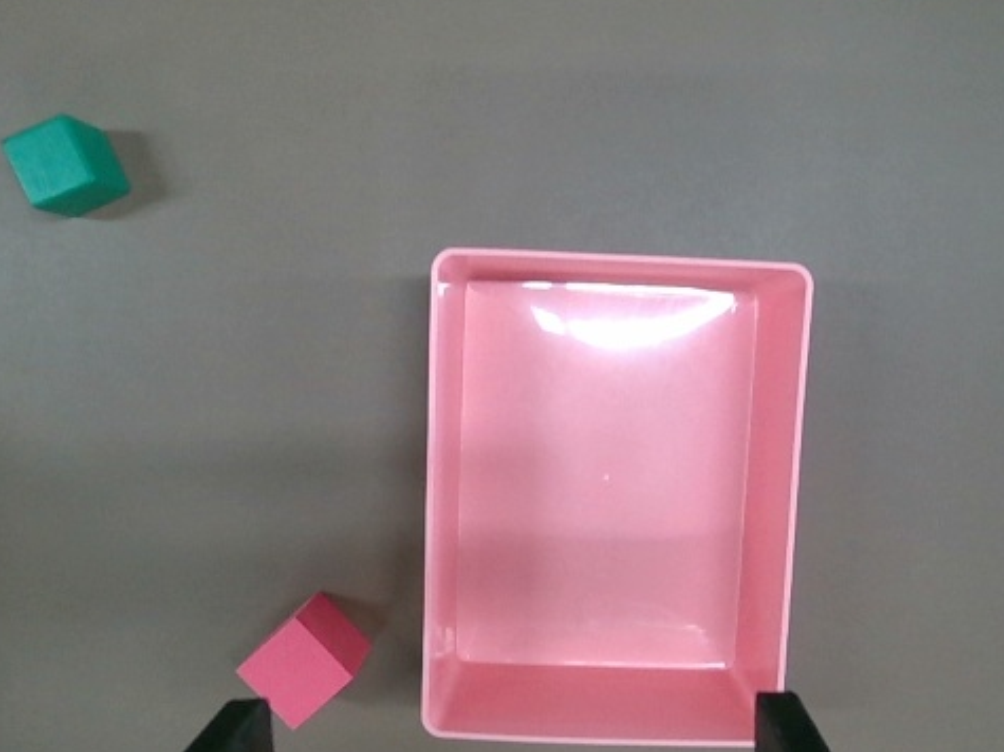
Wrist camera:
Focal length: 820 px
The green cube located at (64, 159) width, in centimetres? 6.6 centimetres
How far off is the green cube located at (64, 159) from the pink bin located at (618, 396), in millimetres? Somewhere around 415 millimetres.
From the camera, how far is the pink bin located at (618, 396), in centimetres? The camera is 61.7 centimetres from the pink bin located at (618, 396).
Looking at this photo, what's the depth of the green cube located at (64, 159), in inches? The depth is 21.5 inches.
